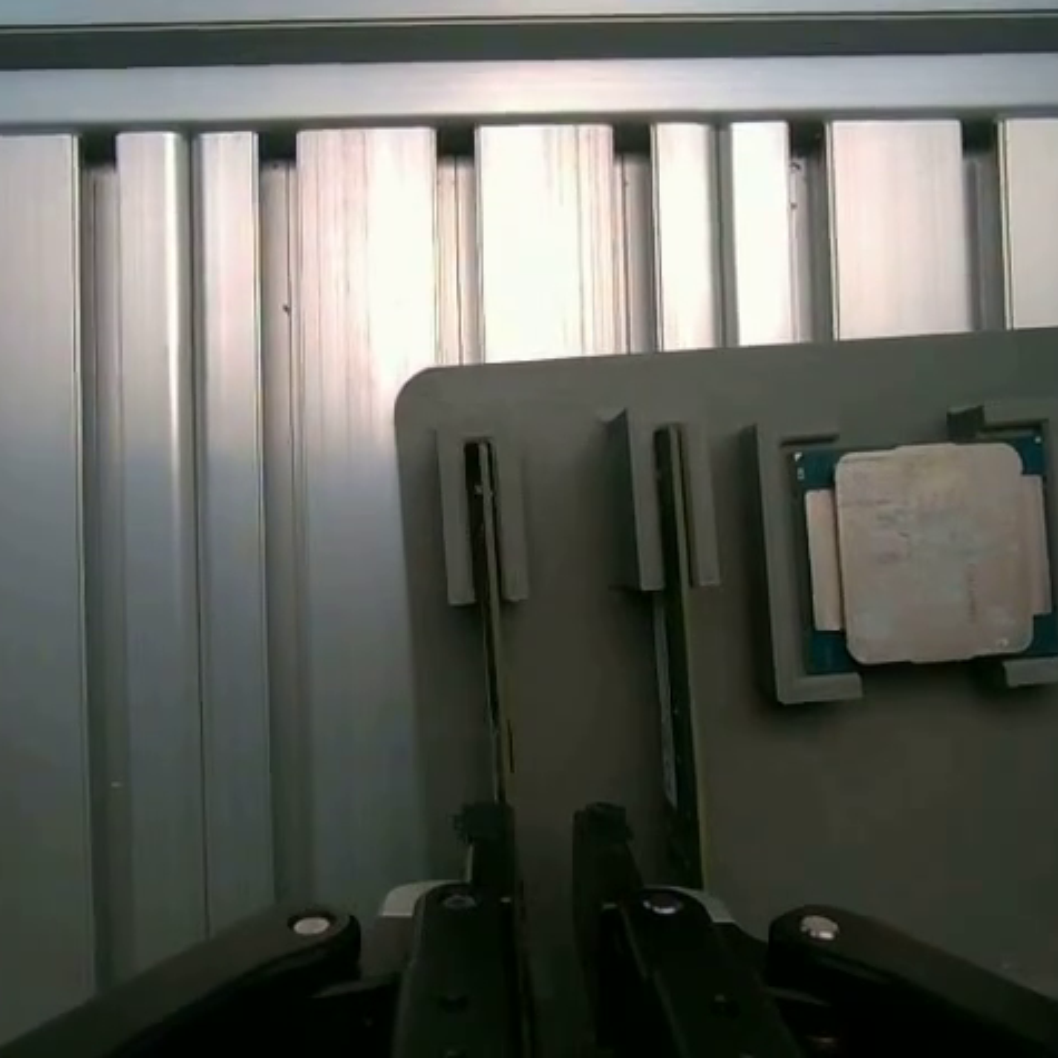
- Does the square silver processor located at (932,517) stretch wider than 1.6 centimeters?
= yes
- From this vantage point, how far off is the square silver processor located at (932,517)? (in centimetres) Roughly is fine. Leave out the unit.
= 17
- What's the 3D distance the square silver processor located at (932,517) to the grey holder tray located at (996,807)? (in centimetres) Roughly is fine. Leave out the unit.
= 7
